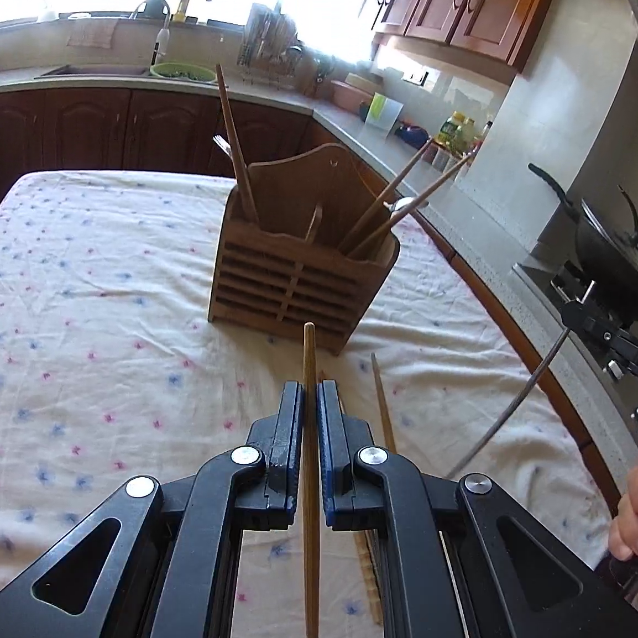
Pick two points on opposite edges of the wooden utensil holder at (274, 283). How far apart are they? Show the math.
Physical span: about 14.2 cm
Opposite edges: (217, 252), (373, 298)
Span in pixels = sqrt((373 - 217)^2 + (298 - 252)^2) = 163 px
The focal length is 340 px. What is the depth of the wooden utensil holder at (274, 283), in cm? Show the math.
Distance = focal length * physical span / span in pixels = 340 * 14.2 / 163 = 29.6 cm
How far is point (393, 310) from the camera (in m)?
0.440
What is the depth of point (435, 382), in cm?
36.6
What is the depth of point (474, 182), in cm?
91.3
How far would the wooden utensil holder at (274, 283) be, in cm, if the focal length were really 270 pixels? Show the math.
Distance = focal length * physical span / span in pixels = 270 * 14.2 / 163 = 23.5 cm
